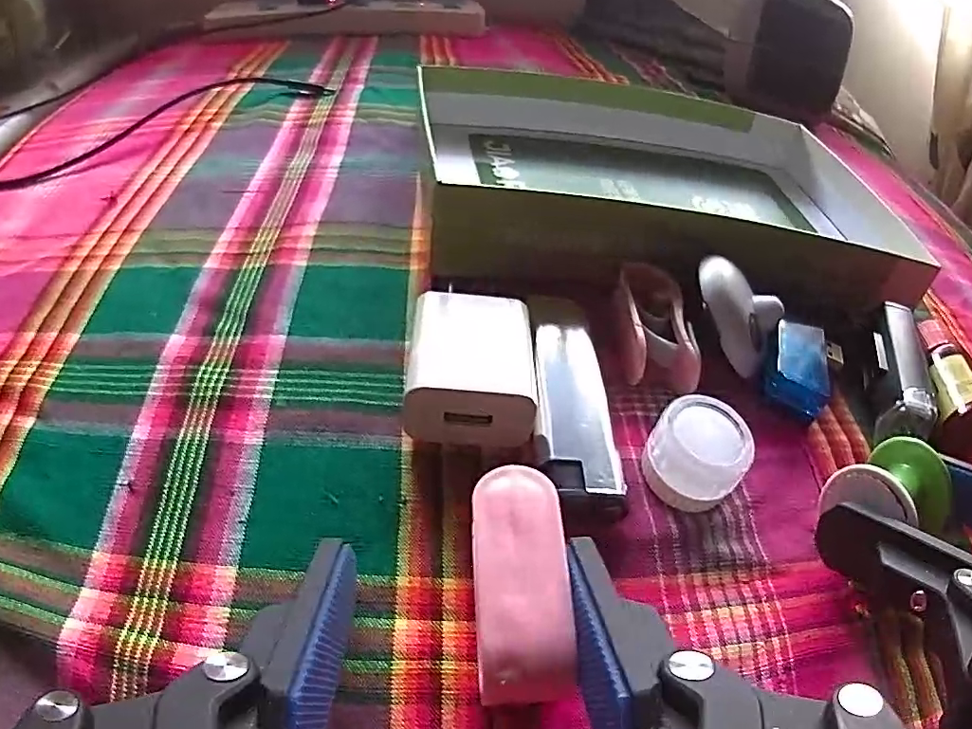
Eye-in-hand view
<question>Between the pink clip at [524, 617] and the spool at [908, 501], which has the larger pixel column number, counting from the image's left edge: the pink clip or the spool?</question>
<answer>the spool</answer>
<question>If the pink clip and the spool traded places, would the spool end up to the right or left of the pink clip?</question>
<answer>left</answer>
